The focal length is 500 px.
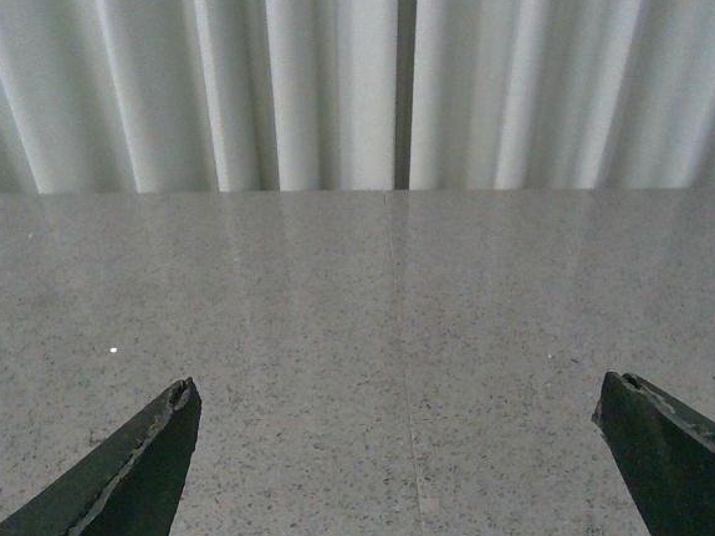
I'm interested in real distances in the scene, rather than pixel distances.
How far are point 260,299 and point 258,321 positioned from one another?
0.035 meters

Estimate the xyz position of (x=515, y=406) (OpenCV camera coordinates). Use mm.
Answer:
(103, 90, 322)

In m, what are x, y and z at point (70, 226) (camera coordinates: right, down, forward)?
(-0.338, -0.048, 0.571)

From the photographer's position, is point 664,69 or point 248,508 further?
point 664,69

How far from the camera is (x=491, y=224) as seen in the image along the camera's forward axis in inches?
22.75

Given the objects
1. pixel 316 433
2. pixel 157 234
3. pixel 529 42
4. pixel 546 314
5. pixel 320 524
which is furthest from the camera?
pixel 529 42

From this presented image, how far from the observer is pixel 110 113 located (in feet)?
2.183

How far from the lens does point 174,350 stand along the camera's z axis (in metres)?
0.370

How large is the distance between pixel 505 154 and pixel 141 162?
494 mm

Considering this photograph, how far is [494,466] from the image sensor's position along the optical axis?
0.280 m

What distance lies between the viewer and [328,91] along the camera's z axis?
0.656 meters

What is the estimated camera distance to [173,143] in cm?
68.1

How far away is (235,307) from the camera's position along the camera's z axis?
42.3cm

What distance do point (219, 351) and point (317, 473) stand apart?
136 mm

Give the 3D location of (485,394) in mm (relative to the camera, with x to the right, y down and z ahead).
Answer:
(86, 85, 331)

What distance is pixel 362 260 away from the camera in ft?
1.640

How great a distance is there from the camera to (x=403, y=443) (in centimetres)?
29.4

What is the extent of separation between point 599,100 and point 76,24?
67.0 centimetres

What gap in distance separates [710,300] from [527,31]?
36.6 cm

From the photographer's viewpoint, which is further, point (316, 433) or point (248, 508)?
point (316, 433)

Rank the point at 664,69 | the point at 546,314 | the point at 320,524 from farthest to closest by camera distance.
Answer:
the point at 664,69 → the point at 546,314 → the point at 320,524

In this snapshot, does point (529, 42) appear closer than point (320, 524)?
No

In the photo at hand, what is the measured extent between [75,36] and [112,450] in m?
0.709
